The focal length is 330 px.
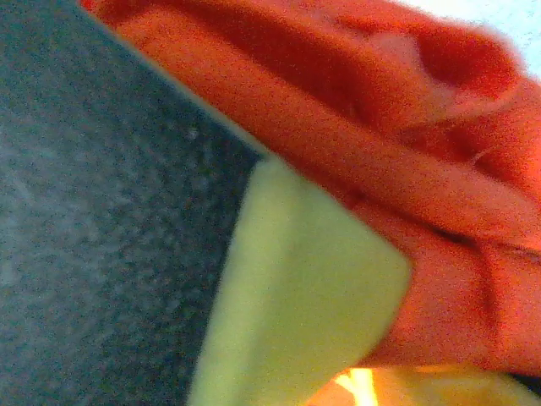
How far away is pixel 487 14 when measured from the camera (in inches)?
14.82

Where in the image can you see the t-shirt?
[406, 127]

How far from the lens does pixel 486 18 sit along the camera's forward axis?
1.232ft
